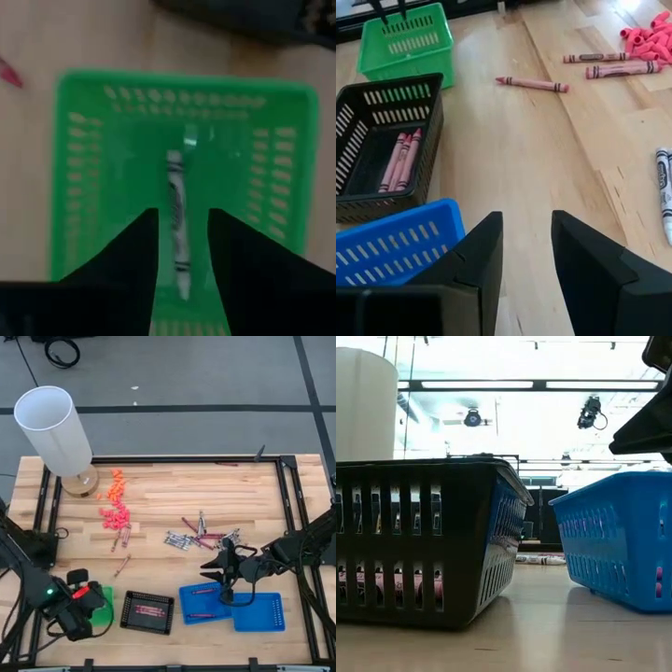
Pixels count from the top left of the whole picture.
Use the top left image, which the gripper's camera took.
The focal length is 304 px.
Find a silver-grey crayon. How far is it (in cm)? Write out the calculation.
Pixel: (176, 201)
Endpoints: (173, 150), (184, 299)
Apparent size = √((184 − 173)² + (299 − 150)²) = 149 px
Actual size ≈ 9.4 cm
Distance = focal length × actual size ÷ apparent size = 304 × 9.4 ÷ 149 = 19.2 cm
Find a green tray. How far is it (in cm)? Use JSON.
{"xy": [99, 187], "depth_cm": 18.3}
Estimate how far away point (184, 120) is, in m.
0.184
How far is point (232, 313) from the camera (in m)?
0.082
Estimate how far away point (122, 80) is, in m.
0.126
